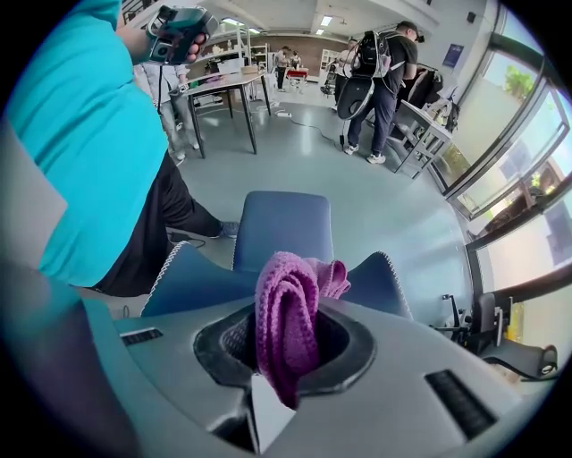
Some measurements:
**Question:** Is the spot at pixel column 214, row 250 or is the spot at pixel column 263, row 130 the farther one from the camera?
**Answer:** The spot at pixel column 263, row 130, it's more distant.

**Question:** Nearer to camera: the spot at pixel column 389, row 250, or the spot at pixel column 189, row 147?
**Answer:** The nearer one is the spot at pixel column 389, row 250.

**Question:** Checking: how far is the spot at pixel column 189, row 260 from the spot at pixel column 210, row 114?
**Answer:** Around 314.6 cm, point to point.

